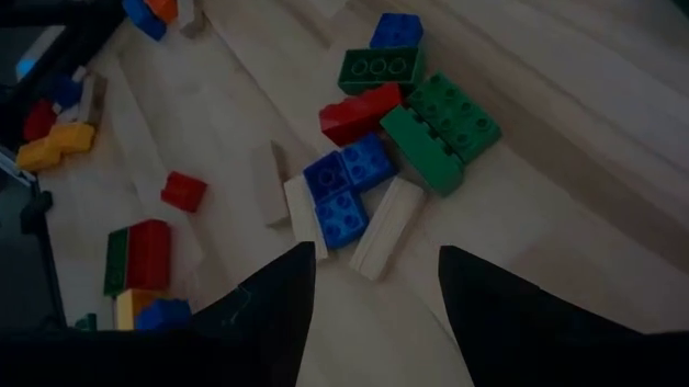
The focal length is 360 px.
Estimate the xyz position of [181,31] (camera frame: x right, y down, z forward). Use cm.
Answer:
(-19.6, -19.5, 43.0)

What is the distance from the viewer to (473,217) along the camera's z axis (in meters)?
0.24

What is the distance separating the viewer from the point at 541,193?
22.7cm

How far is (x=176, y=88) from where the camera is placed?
1.382 feet

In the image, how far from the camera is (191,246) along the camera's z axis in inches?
13.48

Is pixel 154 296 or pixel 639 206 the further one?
pixel 154 296

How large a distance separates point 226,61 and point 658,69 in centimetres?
37.6

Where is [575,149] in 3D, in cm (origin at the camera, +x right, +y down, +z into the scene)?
(14.7, -2.8, 22.5)

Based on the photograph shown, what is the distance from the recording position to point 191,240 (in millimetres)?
345

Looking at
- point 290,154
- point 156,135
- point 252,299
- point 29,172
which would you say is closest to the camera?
point 252,299

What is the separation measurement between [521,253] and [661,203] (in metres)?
0.08

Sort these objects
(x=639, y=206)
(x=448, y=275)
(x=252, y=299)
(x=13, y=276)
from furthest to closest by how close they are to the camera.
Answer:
(x=13, y=276) → (x=639, y=206) → (x=448, y=275) → (x=252, y=299)

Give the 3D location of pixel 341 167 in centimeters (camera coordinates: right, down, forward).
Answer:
(-0.2, -2.0, 26.7)

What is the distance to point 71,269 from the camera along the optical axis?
1.358 feet

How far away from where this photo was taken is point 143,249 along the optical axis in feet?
1.11

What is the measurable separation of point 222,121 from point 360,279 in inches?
8.81

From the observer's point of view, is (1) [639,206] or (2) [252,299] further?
(1) [639,206]

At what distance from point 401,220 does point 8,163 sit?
567 mm

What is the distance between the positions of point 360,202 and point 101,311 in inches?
11.42

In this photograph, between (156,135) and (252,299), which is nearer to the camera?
(252,299)

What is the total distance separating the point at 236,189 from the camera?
1.108 feet

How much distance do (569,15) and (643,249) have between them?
0.543 ft

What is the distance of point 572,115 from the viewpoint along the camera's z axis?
231 millimetres
